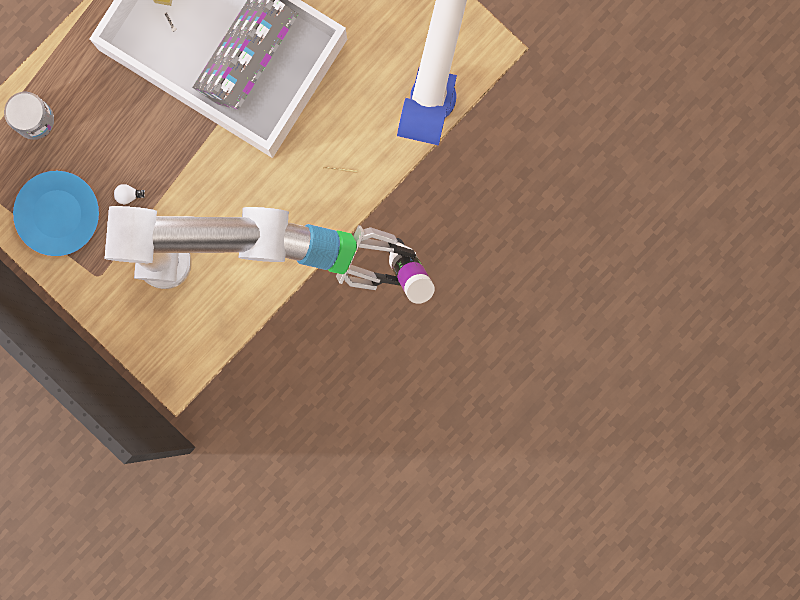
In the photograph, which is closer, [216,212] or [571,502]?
[216,212]

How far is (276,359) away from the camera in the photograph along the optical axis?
4.917 metres

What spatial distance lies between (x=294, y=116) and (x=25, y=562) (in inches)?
57.67

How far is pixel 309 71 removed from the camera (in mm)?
4023

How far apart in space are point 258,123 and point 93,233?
14.34 inches

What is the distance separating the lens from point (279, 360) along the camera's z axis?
4.917 metres

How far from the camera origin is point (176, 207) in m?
4.014

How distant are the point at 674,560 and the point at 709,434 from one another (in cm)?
29.4

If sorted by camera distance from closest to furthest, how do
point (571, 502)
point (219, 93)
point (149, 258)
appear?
point (149, 258), point (219, 93), point (571, 502)

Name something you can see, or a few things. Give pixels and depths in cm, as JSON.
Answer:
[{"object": "can", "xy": [29, 115], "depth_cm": 391.2}, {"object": "bottle", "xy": [411, 276], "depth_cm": 357.7}]

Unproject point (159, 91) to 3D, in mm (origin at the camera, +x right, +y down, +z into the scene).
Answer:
(-445, -385, 4024)

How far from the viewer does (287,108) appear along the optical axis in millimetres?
3901

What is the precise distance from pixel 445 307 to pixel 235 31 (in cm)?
116.5

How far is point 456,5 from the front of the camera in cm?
356.1

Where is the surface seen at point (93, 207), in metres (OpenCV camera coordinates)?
(-0.563, -0.170, 3.998)

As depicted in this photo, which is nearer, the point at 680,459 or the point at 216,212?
the point at 216,212

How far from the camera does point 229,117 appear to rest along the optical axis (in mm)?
4018

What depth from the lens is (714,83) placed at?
4.949 m
